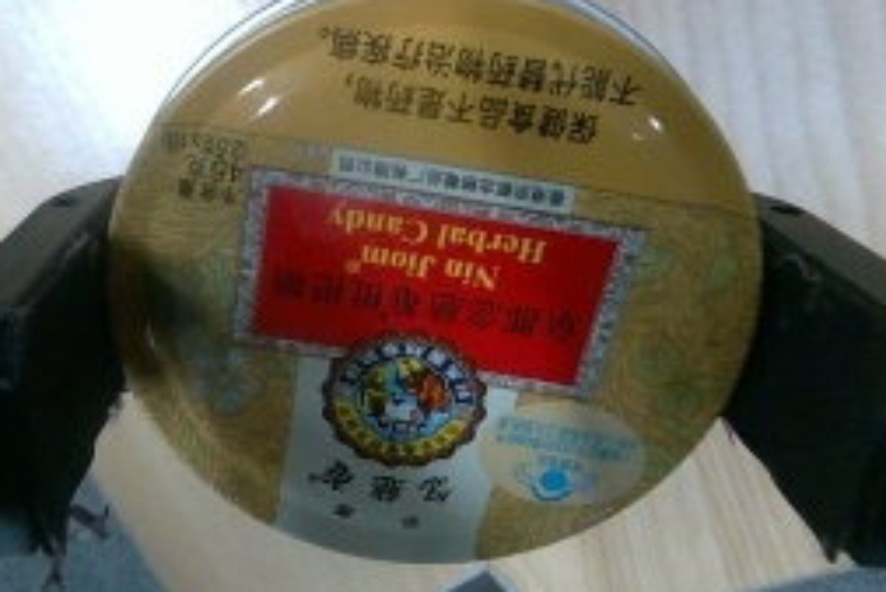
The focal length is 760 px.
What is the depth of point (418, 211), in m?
0.076
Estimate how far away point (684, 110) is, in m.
0.072
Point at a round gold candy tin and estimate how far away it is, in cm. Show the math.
Position in the image: (435, 229)
Endpoints: (212, 49), (651, 488)
Size in pixels = √((651 − 212)² + (488 − 49)²) = 621 px
Real size ≈ 6.7 cm
Depth = focal length × real size ÷ size in pixels = 760 × 6.7 ÷ 621 = 8.2 cm
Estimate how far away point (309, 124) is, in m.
0.074
